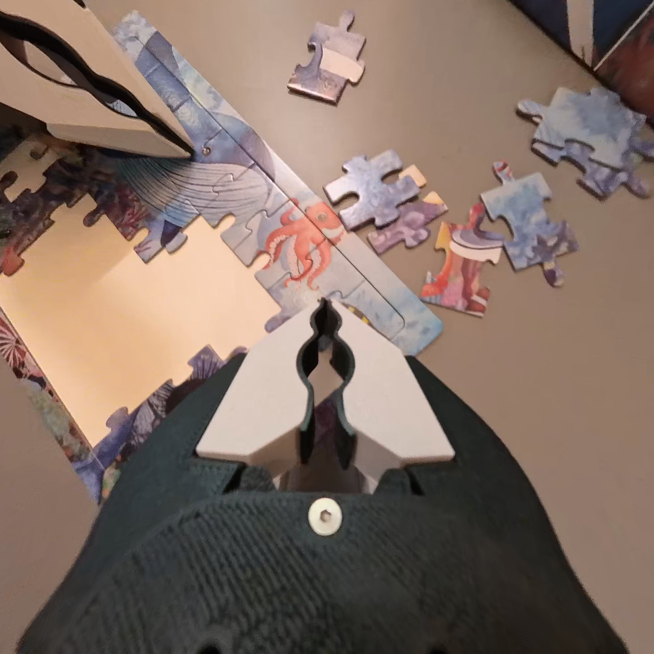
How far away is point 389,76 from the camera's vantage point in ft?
0.553

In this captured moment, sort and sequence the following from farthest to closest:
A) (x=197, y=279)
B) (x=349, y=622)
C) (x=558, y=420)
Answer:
(x=197, y=279) → (x=558, y=420) → (x=349, y=622)

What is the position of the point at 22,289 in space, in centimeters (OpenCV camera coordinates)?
(-20.0, -2.5, 18.1)

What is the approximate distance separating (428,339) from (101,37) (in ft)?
0.732

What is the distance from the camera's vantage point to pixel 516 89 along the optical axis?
0.519 ft

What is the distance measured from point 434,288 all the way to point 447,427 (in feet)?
0.323

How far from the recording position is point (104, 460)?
0.531ft

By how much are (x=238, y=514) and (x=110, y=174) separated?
22.8 centimetres

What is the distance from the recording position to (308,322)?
112 millimetres

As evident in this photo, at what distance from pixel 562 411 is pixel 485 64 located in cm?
20.0

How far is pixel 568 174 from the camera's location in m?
0.151

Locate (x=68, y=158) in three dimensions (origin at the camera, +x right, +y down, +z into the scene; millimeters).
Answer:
(-176, -115, 187)

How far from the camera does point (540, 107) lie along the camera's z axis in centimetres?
15.3

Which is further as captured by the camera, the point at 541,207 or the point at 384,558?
the point at 541,207

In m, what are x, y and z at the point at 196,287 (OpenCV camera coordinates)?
(-0.080, -0.024, 0.168)

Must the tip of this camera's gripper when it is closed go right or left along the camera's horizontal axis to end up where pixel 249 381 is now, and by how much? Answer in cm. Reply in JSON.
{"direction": "left", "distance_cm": 2.4}

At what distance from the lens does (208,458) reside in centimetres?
6.4

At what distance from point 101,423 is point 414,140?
0.252m

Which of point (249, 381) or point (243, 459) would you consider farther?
point (249, 381)

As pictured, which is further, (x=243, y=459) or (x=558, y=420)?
(x=558, y=420)

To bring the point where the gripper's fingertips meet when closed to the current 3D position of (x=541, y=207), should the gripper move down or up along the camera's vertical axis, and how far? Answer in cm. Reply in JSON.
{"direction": "up", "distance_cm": 5.0}

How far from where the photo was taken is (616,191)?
0.481ft

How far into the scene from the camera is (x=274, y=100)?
17.5 centimetres

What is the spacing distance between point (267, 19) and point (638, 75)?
0.711ft

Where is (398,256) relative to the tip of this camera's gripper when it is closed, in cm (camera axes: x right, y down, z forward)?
(4.1, -2.6, 0.4)

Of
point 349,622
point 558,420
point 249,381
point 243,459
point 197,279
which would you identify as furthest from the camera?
point 197,279

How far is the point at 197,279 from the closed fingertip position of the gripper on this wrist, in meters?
0.082
